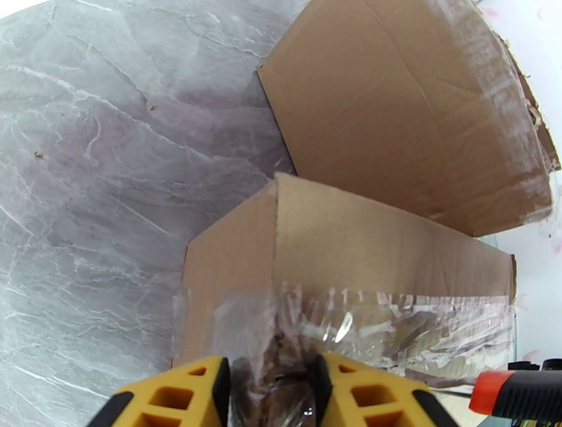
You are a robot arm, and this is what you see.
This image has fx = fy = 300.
camera depth of the point at column 101, row 291 = 0.19 metres.
depth to the point at column 155, row 75 = 0.25 metres.
Distance (the point at column 378, row 330, the point at column 180, row 360) = 0.13 metres.
